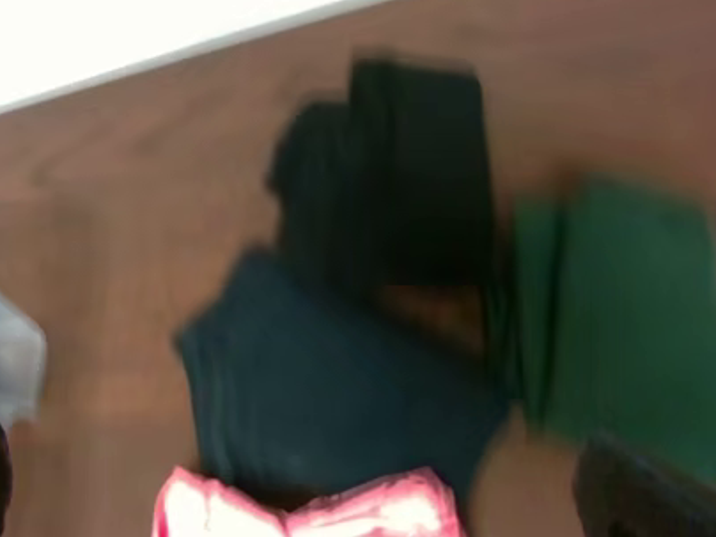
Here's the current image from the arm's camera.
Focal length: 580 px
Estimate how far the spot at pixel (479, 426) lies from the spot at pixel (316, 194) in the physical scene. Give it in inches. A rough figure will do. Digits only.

7

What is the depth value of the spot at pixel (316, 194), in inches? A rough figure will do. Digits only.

15

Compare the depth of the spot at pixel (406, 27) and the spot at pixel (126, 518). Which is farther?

spot at pixel (406, 27)

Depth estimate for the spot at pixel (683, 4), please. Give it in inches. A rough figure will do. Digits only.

19

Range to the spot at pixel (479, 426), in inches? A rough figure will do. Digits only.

13

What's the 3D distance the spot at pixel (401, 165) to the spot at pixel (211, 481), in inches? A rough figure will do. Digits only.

10

